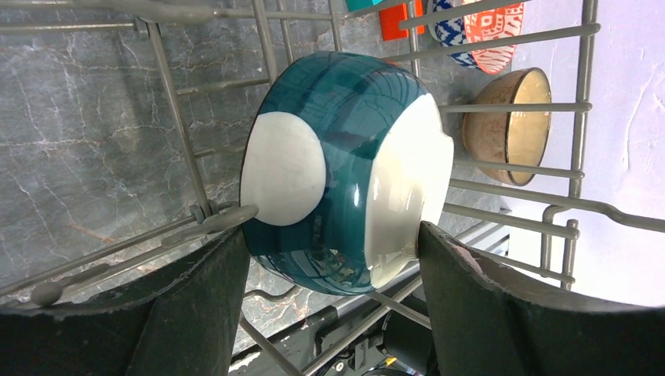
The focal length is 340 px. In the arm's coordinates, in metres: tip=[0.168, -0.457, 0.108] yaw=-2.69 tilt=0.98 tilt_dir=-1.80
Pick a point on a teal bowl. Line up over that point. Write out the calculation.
Teal bowl: at (347, 160)
Where the gripper would land: (333, 231)
Gap right in the picture ≈ -0.018 m (as if seen from straight overhead; perspective puts the point's pixel right of the landing spot)
Gap up in the picture ≈ 0.034 m
Picture right, in the arm's axes = (cos(yaw), sin(yaw)) = (cos(-2.69), sin(-2.69)) = (-0.900, -0.436)
Picture up, in the arm's axes = (-sin(yaw), cos(yaw)) = (0.436, -0.900)
Move = gap right × picture right + gap up × picture up = -0.018 × (-0.900, -0.436) + 0.034 × (0.436, -0.900) = (0.031, -0.023) m
New position = tip + move = (0.168, -0.457) + (0.031, -0.023) = (0.199, -0.480) m
Distance to move = √(0.031² + (-0.023)²) = 0.039 m
Lined up to begin with (within 0.02 m)? 0.039 ≥ 0.02, so no
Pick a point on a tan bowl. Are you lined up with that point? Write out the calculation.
Tan bowl: at (504, 136)
Where the gripper would land: (333, 231)
Gap right in the picture ≈ 0.255 m
Gap up in the picture ≈ 0.035 m
Picture right, in the arm's axes = (cos(yaw), sin(yaw)) = (cos(-2.69), sin(-2.69)) = (-0.900, -0.436)
Picture up, in the arm's axes = (-sin(yaw), cos(yaw)) = (0.436, -0.900)
Move = gap right × picture right + gap up × picture up = 0.255 × (-0.900, -0.436) + 0.035 × (0.436, -0.900) = (-0.214, -0.143) m
New position = tip + move = (0.168, -0.457) + (-0.214, -0.143) = (-0.046, -0.600) m
Distance to move = √((-0.214)² + (-0.143)²) = 0.257 m
Lined up (within 0.02 m)? 0.257 ≥ 0.02, so no
